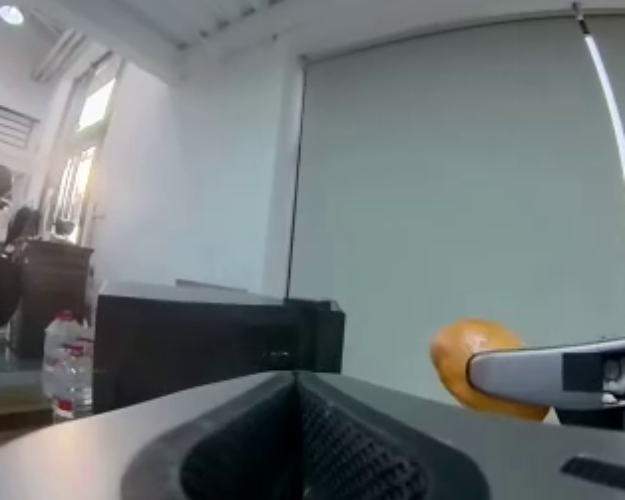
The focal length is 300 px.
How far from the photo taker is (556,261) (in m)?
1.25

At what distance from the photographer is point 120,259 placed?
2466 mm

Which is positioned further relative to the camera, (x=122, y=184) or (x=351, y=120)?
(x=122, y=184)

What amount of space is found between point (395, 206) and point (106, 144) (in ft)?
10.89

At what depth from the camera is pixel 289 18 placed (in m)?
1.77

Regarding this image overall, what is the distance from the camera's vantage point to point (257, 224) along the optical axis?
1.74 metres

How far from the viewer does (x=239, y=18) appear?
1996 millimetres

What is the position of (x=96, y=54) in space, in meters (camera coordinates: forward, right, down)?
(4.269, -4.111, -3.699)

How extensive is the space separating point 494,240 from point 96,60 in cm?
697.3

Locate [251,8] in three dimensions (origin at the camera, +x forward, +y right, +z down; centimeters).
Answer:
(189.4, -45.2, -186.3)

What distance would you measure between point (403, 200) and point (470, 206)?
0.36 metres

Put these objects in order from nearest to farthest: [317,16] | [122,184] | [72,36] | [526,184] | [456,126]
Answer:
[526,184]
[456,126]
[317,16]
[122,184]
[72,36]

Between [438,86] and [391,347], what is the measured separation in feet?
5.01

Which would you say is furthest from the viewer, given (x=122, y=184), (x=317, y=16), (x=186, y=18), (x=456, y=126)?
(x=122, y=184)

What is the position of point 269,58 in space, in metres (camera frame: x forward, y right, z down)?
(1.920, -0.299, -1.382)

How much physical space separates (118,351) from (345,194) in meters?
1.56

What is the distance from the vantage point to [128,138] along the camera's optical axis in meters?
2.71

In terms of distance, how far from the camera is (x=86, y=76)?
4704mm

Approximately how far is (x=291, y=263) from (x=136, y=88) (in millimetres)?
2826

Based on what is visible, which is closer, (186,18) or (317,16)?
(317,16)

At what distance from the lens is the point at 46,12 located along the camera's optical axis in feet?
4.34

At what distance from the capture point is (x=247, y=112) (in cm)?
192.7

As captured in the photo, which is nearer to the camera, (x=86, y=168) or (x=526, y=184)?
(x=526, y=184)
